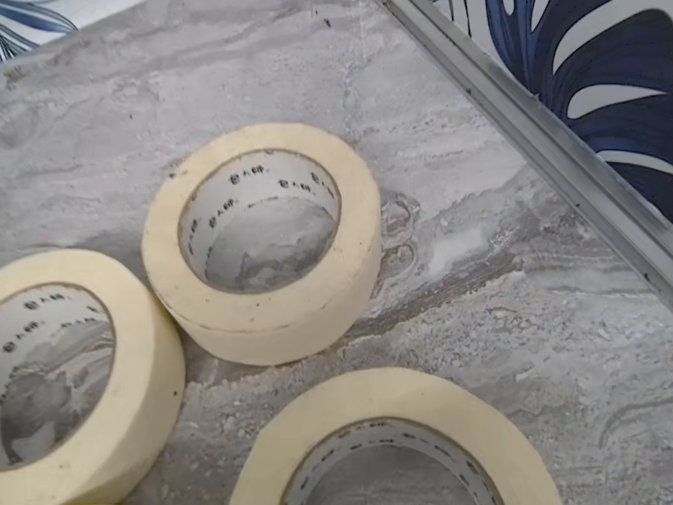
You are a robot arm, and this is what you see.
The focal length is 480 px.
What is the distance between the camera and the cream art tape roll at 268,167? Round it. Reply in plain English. Relative to the camera, the cream art tape roll at 268,167 sits at a depth of 0.27 meters.
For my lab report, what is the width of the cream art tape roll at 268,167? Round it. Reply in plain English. The estimated width of the cream art tape roll at 268,167 is 0.11 meters.
